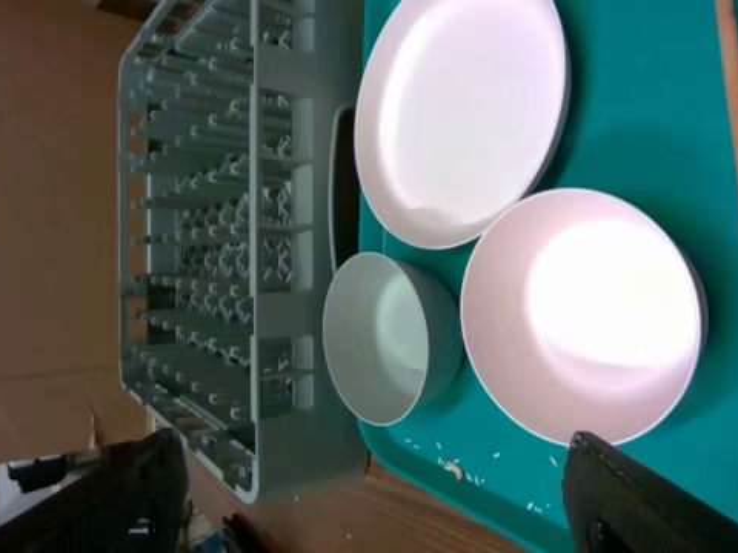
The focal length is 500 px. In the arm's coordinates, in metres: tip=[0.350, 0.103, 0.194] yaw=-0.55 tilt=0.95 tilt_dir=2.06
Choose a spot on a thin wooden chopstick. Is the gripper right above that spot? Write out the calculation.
Thin wooden chopstick: at (737, 89)
Spot straight below the gripper: (715, 353)
Gap right in the image: about 0.010 m
Gap up in the image: about 0.114 m
Image right, in the arm's axes = (cos(yaw), sin(yaw)) = (cos(-0.55), sin(-0.55)) = (0.853, -0.523)
Image up, in the arm's axes = (-sin(yaw), cos(yaw)) = (0.523, 0.853)
Move = gap right * image right + gap up * image up = 0.010 * (0.853, -0.523) + 0.114 * (0.523, 0.853) = (0.068, 0.092) m
Goal = tip + move = (0.350, 0.103) + (0.068, 0.092) = (0.418, 0.195) m
Length of the move = sqrt(0.068^2 + 0.092^2) = 0.114 m
Lined up (within 0.02 m)? 0.114 >= 0.02, so no
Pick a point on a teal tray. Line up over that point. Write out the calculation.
Teal tray: at (644, 151)
Spot straight below the gripper: (715, 353)
Gap right in the image: about -0.030 m
Gap up in the image: about 0.097 m
Image right, in the arm's axes = (cos(yaw), sin(yaw)) = (cos(-0.55), sin(-0.55)) = (0.853, -0.523)
Image up, in the arm's axes = (-sin(yaw), cos(yaw)) = (0.523, 0.853)
Move = gap right * image right + gap up * image up = -0.030 * (0.853, -0.523) + 0.097 * (0.523, 0.853) = (0.025, 0.098) m
Goal = tip + move = (0.350, 0.103) + (0.025, 0.098) = (0.375, 0.201) m
Length of the move = sqrt(0.025^2 + 0.098^2) = 0.101 m
Already lined up (within 0.02 m)? 0.101 >= 0.02, so no
